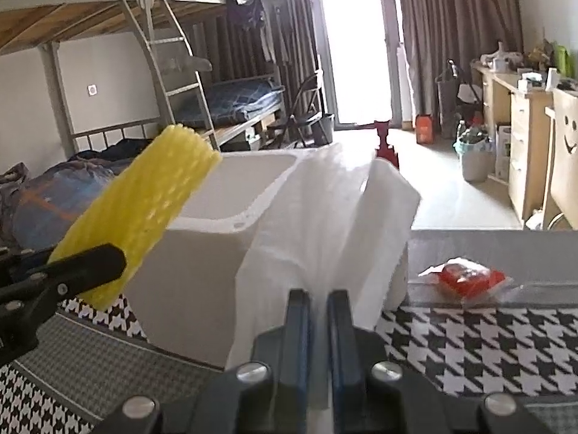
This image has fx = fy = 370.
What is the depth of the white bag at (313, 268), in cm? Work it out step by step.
Physical size ≈ 5.3 cm
Opposite edges: (252, 242), (384, 299)
Size in the image = √((384 - 252)² + (299 - 242)²) = 144 px
Depth = focal length · physical size / size in the image = 370 · 5.3 / 144 = 13.6 cm
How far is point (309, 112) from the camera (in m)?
3.283
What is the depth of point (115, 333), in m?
0.390
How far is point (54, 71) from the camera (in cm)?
203.6
